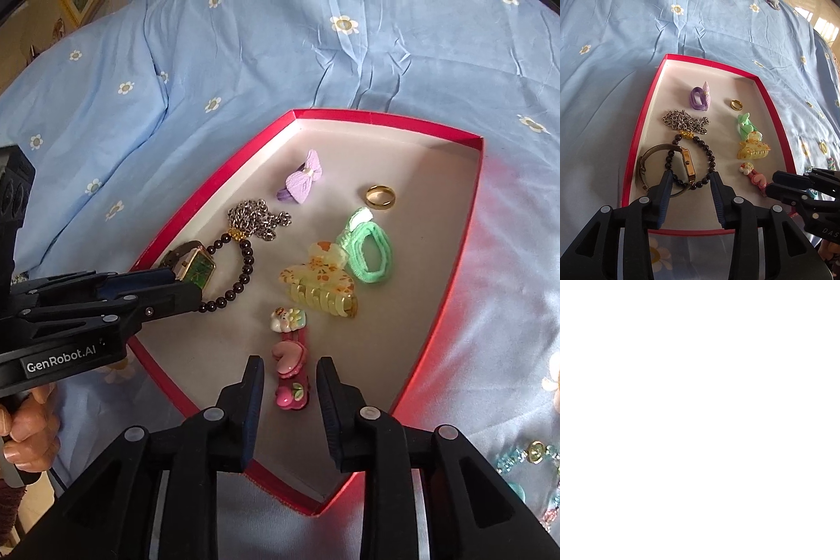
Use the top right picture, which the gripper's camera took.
Operator: What is the Euclidean distance between the gold watch @ (688, 165) and the pink hair clip @ (753, 175)? Tell me briefly.
Robot: That's roughly 89 millimetres.
Operator: What's the distance from my viewpoint to pixel (621, 112)? Tell me briefly.
Robot: Around 154 millimetres.
Operator: Depth to the gold watch @ (688, 165), please. Tell me briefly.
Robot: Somewhere near 127 millimetres.
Operator: Estimate depth: the pink hair clip @ (753, 175). Tell me briefly.
Robot: Approximately 157 millimetres.
Operator: For this image, is the red box @ (645, 103) less than 360 millimetres away from the camera?
Robot: Yes.
Operator: What is the true 3D distance from the red box @ (645, 103) to the blue flowered bedsheet @ (589, 86)? Tell me briefly.
Robot: 167 millimetres or so.
Operator: For this image, determine the depth of pixel (773, 116). Tell me briefly.
Robot: I'd estimate 216 millimetres.
